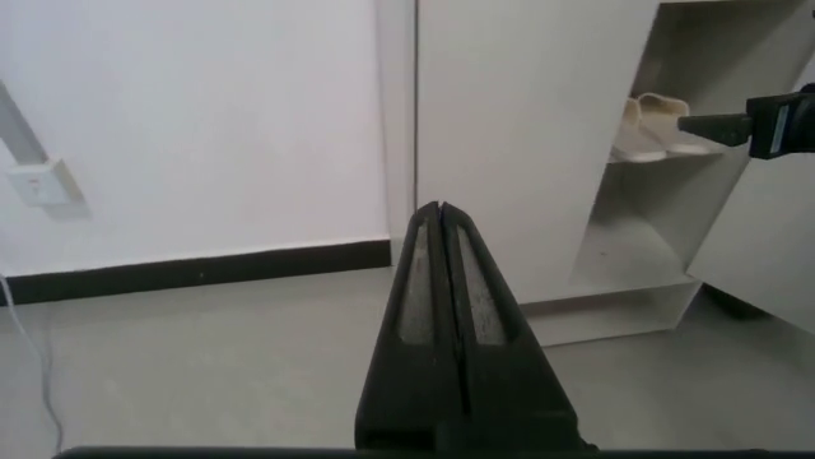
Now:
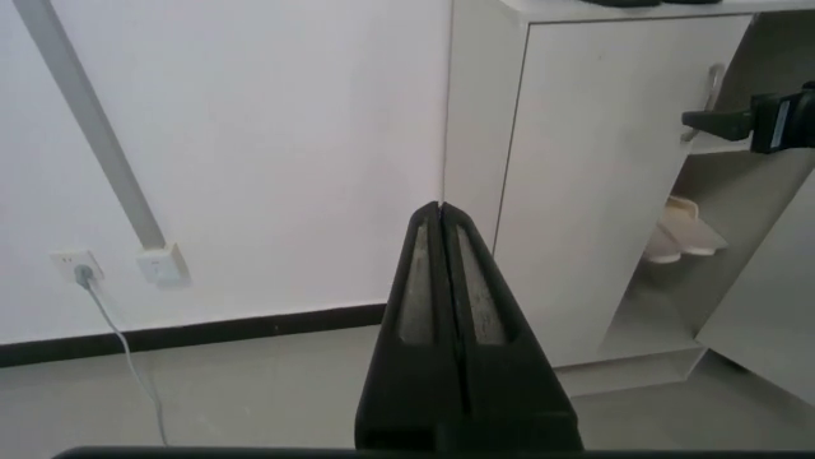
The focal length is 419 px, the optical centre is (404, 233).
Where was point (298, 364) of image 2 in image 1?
[222, 314]
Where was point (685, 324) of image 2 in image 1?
[674, 253]
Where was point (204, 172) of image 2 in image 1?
[80, 61]
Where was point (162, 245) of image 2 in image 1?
[42, 159]
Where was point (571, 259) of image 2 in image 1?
[516, 134]
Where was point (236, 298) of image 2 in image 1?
[146, 236]
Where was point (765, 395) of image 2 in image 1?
[772, 344]
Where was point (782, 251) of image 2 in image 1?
hidden
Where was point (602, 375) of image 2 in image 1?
[580, 324]
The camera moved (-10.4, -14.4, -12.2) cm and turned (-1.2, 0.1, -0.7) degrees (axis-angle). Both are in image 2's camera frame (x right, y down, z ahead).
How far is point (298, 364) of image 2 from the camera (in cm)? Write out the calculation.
Match in image 1: (222, 314)
Lens distortion: small
Corrected for the turn = (222, 314) rotated by (1.2, -0.1, 0.7) degrees = (221, 303)
Disparity in x = 221 - 298 = -77 px
Pixels from centre = 221 - 404 = -183 px
Depth = (focal length * move right - pixels from centre * move ahead) / disparity = (419 * (-10.4) - (-183) * (-12.2)) / (-77) = (-4357.6 - 2232.6) / (-77) = -6590.2 / (-77) = 85.6 cm
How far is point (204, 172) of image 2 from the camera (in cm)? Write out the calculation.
Match in image 1: (80, 61)
Lens distortion: small
Corrected for the turn = (80, 61) rotated by (1.2, -0.1, 0.7) degrees = (78, 46)
Disparity in x = 78 - 204 = -126 px
Pixels from centre = 78 - 404 = -326 px
Depth = (focal length * move right - pixels from centre * move ahead) / disparity = (419 * (-10.4) - (-326) * (-12.2)) / (-126) = (-4357.6 - 3977.2) / (-126) = -8334.8 / (-126) = 66.1 cm
